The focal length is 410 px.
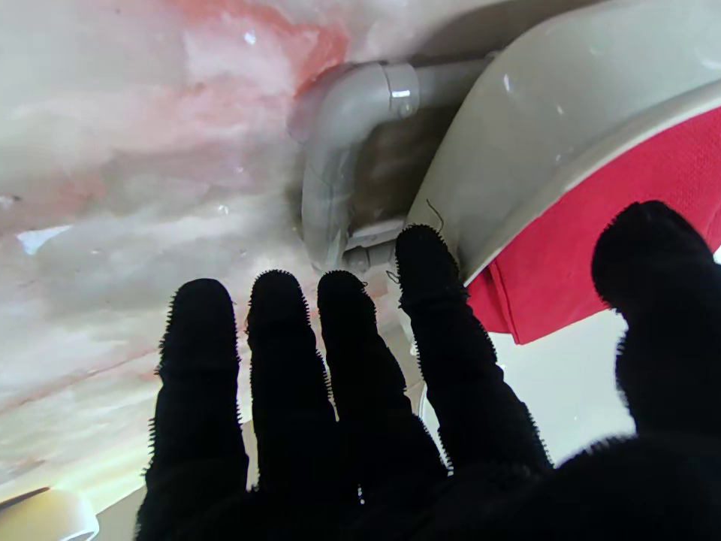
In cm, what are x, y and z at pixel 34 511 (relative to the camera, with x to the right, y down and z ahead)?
(-28.0, 20.8, 37.1)

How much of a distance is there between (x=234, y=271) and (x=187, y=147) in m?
0.085

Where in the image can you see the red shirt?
(628, 194)

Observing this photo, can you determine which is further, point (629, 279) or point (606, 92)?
point (606, 92)

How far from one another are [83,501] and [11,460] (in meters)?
0.108

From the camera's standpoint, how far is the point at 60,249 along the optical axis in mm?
145

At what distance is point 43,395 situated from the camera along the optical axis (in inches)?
9.19

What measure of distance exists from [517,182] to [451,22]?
0.061 m

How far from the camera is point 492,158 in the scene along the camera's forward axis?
0.377ft

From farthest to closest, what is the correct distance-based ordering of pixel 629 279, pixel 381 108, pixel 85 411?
pixel 85 411
pixel 381 108
pixel 629 279

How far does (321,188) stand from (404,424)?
3.64 inches

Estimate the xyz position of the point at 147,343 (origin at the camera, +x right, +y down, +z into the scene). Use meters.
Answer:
(-0.114, 0.039, 0.230)

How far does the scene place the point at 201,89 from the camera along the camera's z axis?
4.52 inches

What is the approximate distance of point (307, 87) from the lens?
0.420 ft

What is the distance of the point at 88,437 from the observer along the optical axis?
1.066ft

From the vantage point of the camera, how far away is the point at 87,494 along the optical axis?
1.258 feet

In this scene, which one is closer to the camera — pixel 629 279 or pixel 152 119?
pixel 629 279

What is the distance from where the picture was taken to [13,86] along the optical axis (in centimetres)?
9.6
